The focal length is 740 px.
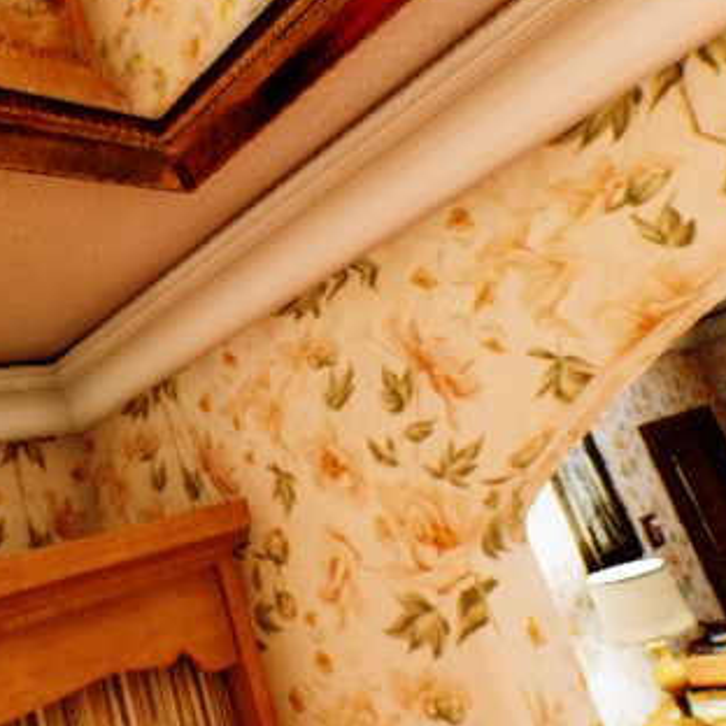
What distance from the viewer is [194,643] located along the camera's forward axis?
175 cm

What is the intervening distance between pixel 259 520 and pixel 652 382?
18.2ft

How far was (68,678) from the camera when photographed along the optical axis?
1495 millimetres

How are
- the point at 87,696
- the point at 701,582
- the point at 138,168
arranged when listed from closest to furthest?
1. the point at 138,168
2. the point at 87,696
3. the point at 701,582

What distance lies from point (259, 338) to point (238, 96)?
0.79m

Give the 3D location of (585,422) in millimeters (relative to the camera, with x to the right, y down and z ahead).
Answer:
(449, 116, 1702)

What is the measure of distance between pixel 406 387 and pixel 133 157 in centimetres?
77

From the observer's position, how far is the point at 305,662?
1.93 m

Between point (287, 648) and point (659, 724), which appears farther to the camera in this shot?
point (659, 724)

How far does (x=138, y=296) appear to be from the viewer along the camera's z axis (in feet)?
6.81

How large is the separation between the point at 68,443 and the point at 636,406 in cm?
500

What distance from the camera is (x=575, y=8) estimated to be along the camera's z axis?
1.33m

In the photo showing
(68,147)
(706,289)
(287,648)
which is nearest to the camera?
(68,147)

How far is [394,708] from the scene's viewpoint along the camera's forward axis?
5.83ft

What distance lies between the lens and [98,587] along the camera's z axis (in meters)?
1.58

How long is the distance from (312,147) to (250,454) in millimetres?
839

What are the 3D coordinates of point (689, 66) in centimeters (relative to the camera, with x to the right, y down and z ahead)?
(53, -50, 132)

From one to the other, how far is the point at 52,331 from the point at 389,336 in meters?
1.09

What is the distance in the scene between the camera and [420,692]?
173 cm

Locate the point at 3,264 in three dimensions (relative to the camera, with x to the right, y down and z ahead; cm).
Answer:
(-85, -23, 162)

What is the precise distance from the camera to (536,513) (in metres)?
4.61

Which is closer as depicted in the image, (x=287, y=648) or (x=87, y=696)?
(x=87, y=696)

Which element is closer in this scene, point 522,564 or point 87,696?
point 87,696
